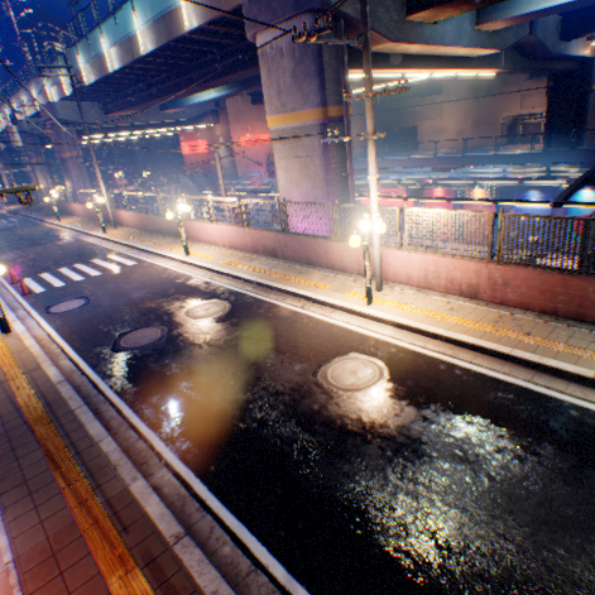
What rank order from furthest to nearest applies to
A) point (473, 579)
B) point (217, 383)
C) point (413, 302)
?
1. point (413, 302)
2. point (217, 383)
3. point (473, 579)

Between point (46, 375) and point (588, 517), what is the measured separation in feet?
33.6

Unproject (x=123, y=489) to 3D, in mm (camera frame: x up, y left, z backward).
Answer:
(-2751, 2494, -5890)

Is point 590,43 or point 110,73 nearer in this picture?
point 110,73

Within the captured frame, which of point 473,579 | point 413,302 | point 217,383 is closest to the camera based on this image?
point 473,579

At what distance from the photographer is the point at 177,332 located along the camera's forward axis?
11.1 metres

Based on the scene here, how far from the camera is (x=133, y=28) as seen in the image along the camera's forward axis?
21944mm

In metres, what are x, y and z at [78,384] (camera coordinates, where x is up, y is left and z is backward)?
(-1.94, 4.87, -9.14)

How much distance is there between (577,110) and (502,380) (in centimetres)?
3637

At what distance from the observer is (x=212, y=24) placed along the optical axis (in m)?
18.3

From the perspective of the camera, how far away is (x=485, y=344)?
8.21m

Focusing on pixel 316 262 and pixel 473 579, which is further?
pixel 316 262

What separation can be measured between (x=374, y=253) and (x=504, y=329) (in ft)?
12.6

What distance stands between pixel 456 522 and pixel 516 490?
98 cm

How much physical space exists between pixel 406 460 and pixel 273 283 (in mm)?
8052

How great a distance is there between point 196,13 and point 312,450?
762 inches

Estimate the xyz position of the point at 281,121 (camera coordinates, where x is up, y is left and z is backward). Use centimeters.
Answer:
(663, 60, -1515)

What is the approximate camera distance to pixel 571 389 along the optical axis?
6915mm

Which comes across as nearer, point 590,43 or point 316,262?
point 316,262

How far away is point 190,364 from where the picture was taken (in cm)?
939

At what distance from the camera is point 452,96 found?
5051cm

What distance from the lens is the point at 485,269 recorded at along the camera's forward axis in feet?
31.5

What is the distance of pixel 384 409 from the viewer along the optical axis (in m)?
7.07
